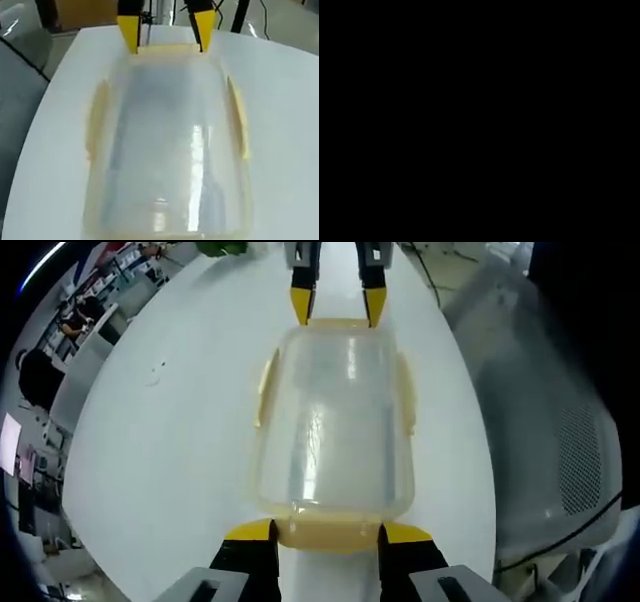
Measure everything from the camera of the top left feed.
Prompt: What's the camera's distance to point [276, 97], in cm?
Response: roughly 32.0 cm

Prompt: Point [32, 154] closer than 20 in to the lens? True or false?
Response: true

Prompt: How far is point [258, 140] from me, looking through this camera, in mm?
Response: roughly 264 mm

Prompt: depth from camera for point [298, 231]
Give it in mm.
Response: roughly 187 mm

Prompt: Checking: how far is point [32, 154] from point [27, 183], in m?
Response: roughly 0.039 m

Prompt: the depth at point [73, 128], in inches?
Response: roughly 10.4 in

